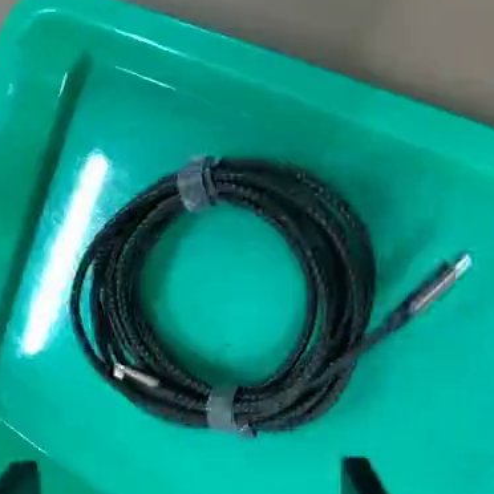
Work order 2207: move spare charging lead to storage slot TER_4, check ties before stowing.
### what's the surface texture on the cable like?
It has a braided, woven-looking texture.

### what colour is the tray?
The tray is green, leaning towards teal.

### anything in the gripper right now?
No, nothing held

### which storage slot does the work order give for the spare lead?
The work order gives slot TER_4.

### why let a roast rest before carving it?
Resting lets the juices settle back into the meat so less runs out when it's cut.

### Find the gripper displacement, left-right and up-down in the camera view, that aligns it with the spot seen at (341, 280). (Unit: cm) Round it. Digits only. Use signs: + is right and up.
6, 5

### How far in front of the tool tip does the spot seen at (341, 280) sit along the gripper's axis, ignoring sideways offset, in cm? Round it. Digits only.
6

